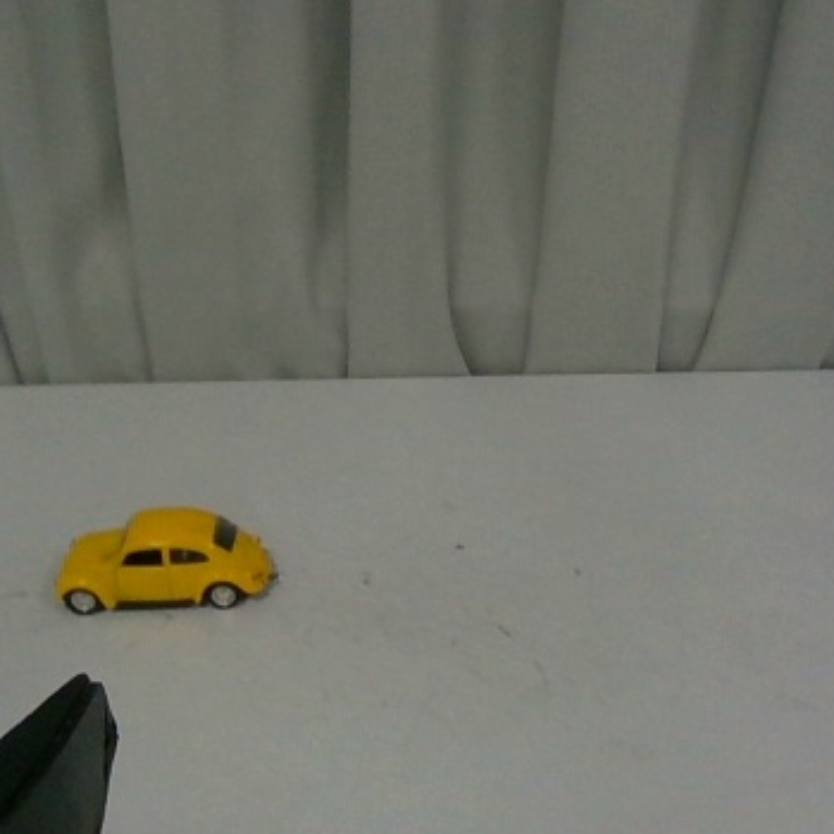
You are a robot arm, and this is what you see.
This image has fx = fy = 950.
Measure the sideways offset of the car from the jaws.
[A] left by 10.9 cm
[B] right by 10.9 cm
A

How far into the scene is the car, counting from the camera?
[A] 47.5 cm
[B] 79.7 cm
A

